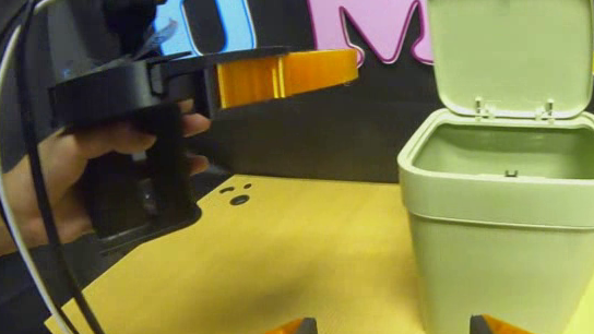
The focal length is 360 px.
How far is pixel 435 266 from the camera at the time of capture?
0.294m

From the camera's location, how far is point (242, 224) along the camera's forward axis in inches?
30.68

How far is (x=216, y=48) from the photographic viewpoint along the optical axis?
0.724 meters

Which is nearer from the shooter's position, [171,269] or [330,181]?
[171,269]

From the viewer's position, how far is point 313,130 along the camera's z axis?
0.777 meters

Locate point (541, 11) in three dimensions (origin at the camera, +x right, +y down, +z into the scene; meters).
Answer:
(0.248, -0.199, 0.277)

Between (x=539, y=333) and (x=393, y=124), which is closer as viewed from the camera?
(x=539, y=333)

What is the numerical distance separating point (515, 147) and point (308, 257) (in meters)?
0.403

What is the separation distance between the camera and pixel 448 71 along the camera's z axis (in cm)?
38.4

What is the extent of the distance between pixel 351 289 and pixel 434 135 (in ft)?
0.947

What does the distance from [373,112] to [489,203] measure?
467 mm

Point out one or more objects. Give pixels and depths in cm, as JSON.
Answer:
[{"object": "pale green plastic bin", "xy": [513, 230], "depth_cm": 22.8}, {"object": "yellow wooden bench", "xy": [300, 263], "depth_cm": 59.5}]

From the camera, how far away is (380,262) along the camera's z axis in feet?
1.788

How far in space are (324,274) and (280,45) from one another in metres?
0.493

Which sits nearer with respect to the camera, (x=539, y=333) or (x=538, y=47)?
(x=539, y=333)

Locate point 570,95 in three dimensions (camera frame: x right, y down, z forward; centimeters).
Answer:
(30.5, -10.0, 30.5)

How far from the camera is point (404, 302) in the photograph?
0.444 m

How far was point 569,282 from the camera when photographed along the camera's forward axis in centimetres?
21.8
